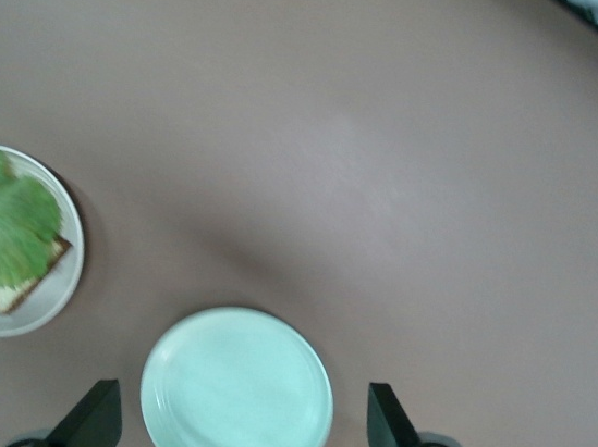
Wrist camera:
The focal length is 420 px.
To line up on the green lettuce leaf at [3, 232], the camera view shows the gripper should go up.
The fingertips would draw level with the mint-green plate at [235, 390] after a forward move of eleven inches.
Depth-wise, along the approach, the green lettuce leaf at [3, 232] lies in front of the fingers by eleven inches.
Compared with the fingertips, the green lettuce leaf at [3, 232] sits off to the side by eleven inches to the left.
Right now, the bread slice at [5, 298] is sixteen inches from the gripper tips.
